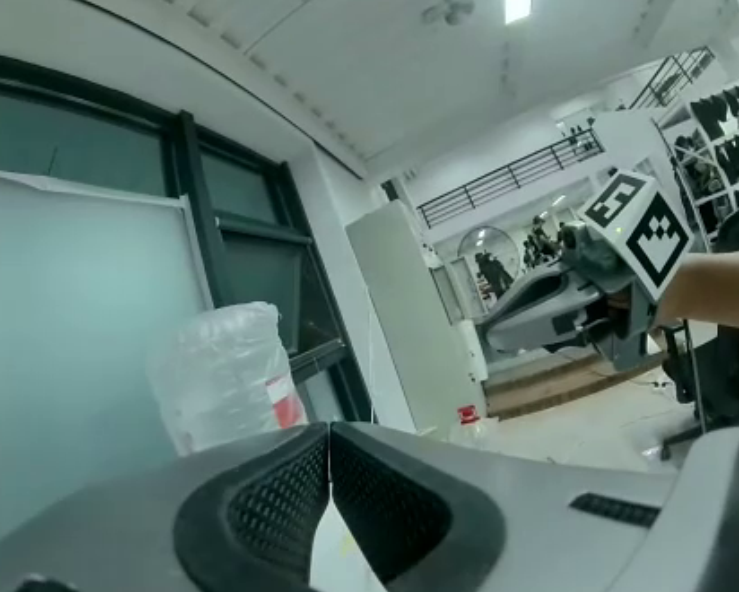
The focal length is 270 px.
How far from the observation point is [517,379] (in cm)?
241.3

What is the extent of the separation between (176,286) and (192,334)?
0.729m

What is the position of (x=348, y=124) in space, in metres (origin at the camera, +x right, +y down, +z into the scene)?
(-0.149, -1.615, 2.301)

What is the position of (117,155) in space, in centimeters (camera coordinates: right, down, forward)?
(-113.0, -66.9, 83.2)

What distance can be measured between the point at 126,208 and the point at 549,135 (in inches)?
348.34

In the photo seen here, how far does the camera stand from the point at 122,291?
2.293 feet

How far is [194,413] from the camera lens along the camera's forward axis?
37.0cm

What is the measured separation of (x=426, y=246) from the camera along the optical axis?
188.8cm

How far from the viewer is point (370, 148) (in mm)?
2830

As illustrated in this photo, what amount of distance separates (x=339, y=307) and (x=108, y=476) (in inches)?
62.28

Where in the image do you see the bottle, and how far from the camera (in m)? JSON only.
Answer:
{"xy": [223, 375], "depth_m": 0.400}

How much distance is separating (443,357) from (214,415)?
1.503 metres

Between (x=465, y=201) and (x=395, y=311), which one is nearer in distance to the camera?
(x=395, y=311)

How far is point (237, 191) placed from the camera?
63.08 inches

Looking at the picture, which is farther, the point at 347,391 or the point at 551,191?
the point at 551,191

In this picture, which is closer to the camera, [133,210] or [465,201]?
[133,210]

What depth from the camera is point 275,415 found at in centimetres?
43.7

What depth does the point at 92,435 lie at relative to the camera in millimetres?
474
